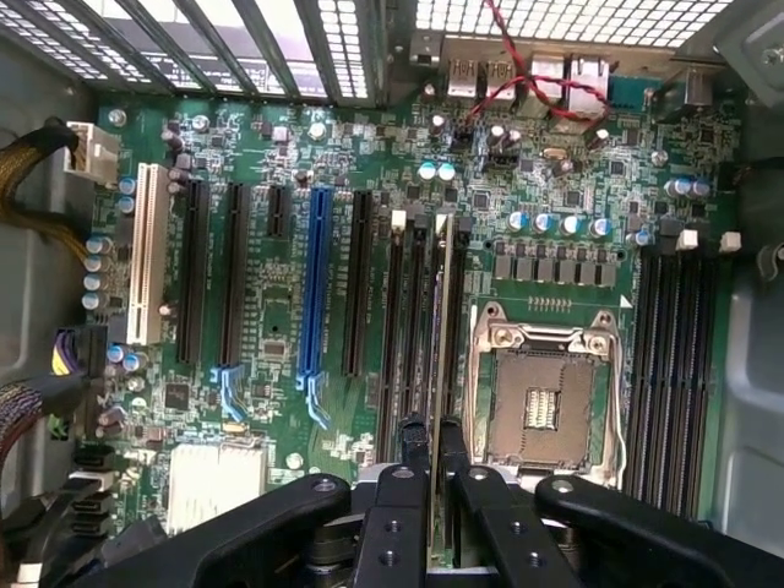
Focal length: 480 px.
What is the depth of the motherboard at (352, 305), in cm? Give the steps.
True size ≈ 31.8 cm
Edge pixels: (89, 315), (725, 293)
Size in pixels = sqrt((725 - 89)^2 + (315 - 293)^2) = 636 px
Depth = focal length * true size / size in pixels = 480 * 31.8 / 636 = 24.0 cm
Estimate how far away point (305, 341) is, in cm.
23.1
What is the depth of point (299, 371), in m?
0.231
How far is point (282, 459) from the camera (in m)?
0.241
